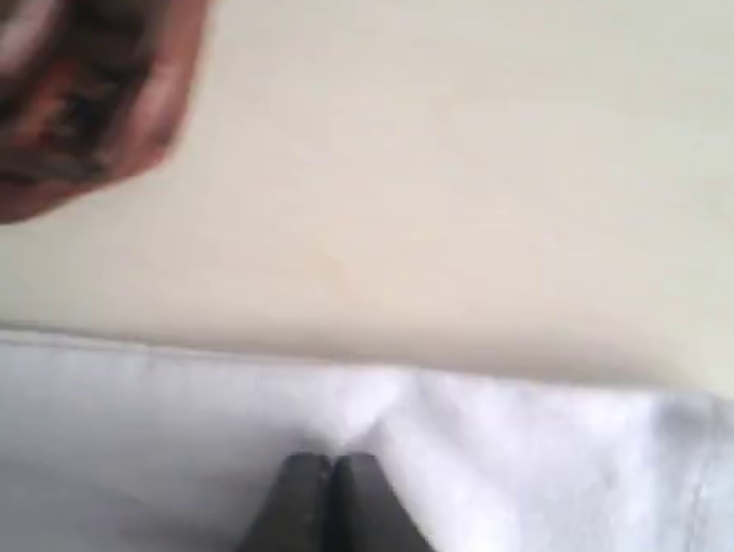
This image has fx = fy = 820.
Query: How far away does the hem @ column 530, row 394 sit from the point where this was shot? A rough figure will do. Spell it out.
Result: Five inches.
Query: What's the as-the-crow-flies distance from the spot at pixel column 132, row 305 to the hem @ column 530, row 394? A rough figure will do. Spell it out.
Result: Two inches.
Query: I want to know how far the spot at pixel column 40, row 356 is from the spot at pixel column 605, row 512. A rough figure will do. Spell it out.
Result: Three inches.
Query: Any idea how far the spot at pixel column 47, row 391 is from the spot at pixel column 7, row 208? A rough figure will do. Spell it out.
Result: One inch.
